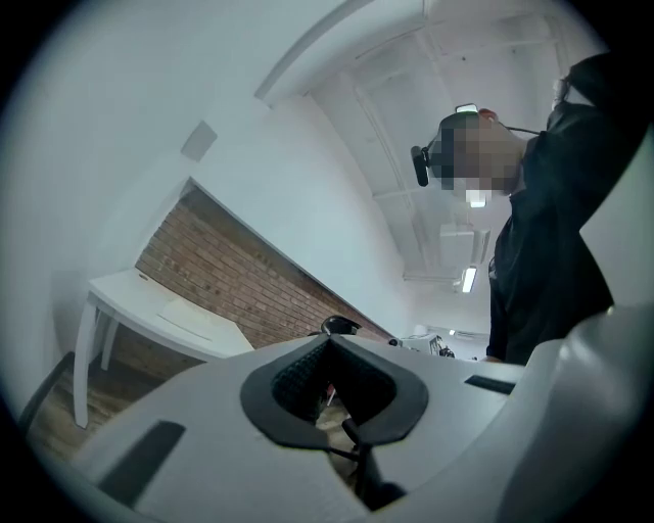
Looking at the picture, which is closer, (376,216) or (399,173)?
(399,173)

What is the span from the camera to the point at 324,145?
149.2cm

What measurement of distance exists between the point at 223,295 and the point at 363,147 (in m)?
2.233

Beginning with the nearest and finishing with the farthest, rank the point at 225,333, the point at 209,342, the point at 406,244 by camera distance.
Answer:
the point at 209,342 < the point at 225,333 < the point at 406,244

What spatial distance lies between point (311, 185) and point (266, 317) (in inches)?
50.74

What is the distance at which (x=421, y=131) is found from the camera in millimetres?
1317

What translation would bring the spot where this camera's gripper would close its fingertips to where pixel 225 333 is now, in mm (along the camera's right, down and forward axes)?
(-575, 364, 617)

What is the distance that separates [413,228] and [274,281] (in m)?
2.469

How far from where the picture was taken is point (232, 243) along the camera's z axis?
1064 millimetres

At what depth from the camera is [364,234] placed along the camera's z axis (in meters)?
2.086

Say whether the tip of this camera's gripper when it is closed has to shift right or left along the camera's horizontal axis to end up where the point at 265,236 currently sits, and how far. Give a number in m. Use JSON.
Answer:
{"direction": "left", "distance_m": 0.470}

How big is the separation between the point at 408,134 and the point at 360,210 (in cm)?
115.6

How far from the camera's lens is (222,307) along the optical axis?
99.6 cm

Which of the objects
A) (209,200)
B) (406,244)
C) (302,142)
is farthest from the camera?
(406,244)

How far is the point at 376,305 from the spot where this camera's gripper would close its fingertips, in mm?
2599

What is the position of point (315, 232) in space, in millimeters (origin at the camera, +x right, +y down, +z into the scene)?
(-108, -259, 1458)

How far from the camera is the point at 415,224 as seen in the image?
2.436m

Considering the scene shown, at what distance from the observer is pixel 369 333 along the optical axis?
2.609 metres

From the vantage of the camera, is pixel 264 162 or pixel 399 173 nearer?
pixel 264 162

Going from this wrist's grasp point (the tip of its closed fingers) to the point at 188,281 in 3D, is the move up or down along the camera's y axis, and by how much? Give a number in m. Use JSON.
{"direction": "down", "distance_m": 0.097}

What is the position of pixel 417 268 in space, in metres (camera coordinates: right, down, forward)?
(2.164, 0.211, 3.362)

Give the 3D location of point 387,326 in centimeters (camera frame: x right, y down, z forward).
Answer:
(124.8, 137.0, 287.8)

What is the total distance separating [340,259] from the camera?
1.738 meters

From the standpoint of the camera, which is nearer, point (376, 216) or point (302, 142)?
point (302, 142)

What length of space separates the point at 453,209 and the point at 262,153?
263.7cm

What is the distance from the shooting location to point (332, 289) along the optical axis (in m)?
1.661

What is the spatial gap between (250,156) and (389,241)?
2555 millimetres
